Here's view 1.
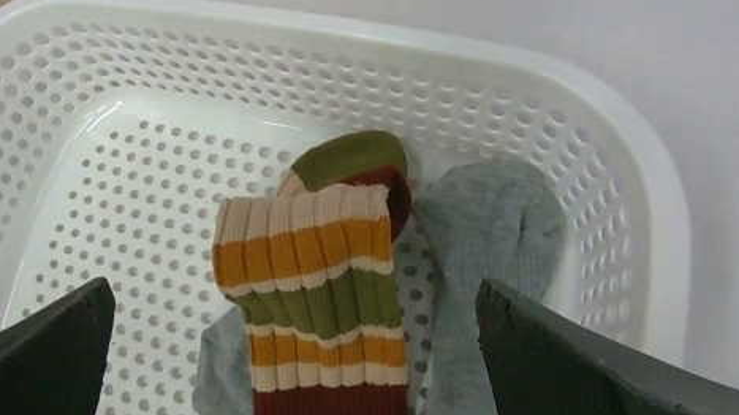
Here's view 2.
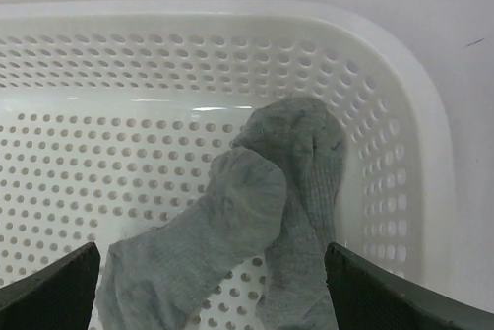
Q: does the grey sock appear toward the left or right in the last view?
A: left
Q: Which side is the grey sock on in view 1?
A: left
